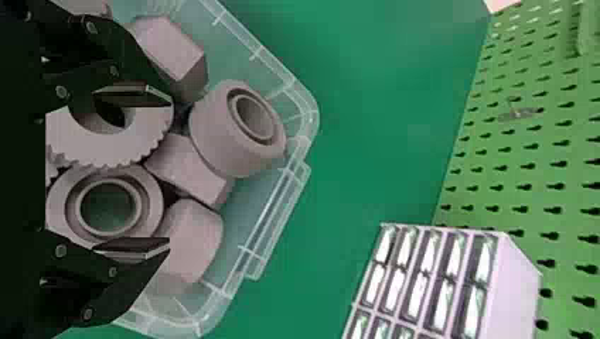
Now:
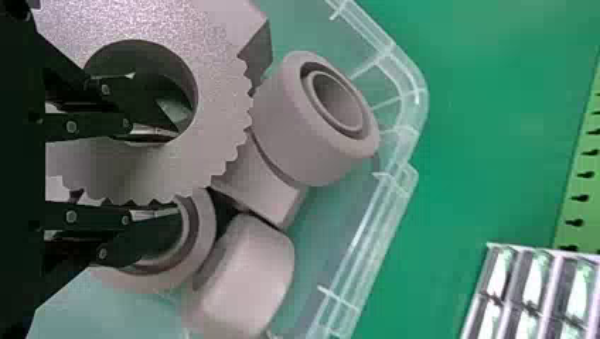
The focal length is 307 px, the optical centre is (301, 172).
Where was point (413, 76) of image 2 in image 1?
[309, 101]
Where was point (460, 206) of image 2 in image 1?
[360, 195]
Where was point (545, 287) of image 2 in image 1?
[412, 252]
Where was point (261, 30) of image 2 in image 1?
[199, 62]
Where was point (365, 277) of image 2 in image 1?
[270, 239]
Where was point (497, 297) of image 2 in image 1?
[382, 262]
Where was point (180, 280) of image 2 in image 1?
hidden
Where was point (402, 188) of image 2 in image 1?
[298, 179]
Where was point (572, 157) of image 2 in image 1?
[449, 157]
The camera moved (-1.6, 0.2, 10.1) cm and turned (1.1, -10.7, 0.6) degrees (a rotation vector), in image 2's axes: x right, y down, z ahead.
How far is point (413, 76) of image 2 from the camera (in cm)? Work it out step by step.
Match in image 1: (309, 101)
Lens distortion: small
Without the rotation = (309, 101) rotated by (-1.1, 10.7, -0.6) degrees = (366, 105)
Parallax in x = 366 − 413 = -47 px
Pixels from centre = 366 − 301 = 65 px
Depth = (focal length × move right − pixels from centre × move ahead) / parallax = (307 × (-1.6) − 65 × 10.1) / (-47) = (-491.2 − 656.5) / (-47) = -1147.7 / (-47) = 24.4 cm
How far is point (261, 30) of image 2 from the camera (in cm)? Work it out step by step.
Match in image 1: (199, 62)
Lens distortion: small
Without the rotation = (199, 62) rotated by (-1.1, 10.7, -0.6) degrees = (259, 74)
Parallax in y = 74 − 30 = 44 px
Pixels from centre = 74 − 172 = -98 px
Depth = (focal length × move down − pixels from centre × move ahead) / parallax = (307 × 0.2 − (-98) × 10.1) / 44 = (61.4 − (-989.8)) / 44 = 1051.2 / 44 = 23.9 cm
